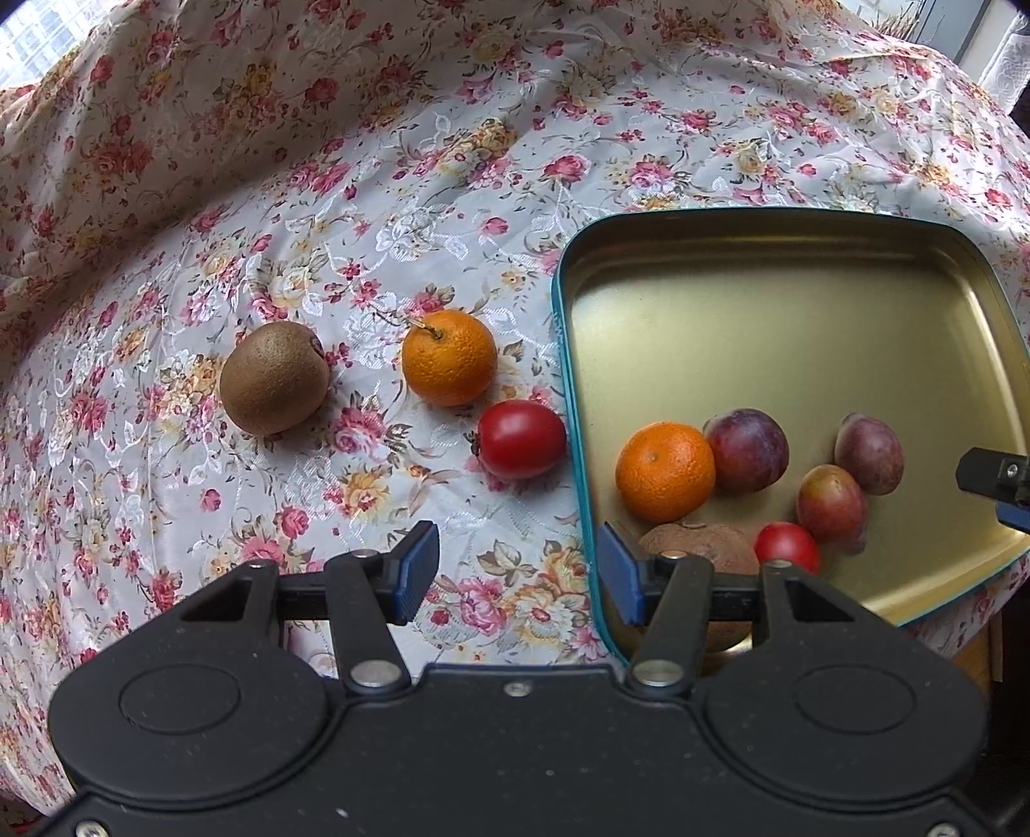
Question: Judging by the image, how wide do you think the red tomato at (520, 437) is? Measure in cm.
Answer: Around 3.6 cm, I'd say.

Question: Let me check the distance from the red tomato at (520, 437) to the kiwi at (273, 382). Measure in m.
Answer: Roughly 0.112 m.

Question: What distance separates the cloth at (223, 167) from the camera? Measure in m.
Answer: Around 0.284 m.

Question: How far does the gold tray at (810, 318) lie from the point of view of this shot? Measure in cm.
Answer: Maybe 22.1 cm.

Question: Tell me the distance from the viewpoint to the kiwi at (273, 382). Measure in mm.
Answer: The depth is 193 mm.

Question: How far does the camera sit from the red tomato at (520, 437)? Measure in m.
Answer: Roughly 0.192 m from the viewpoint.

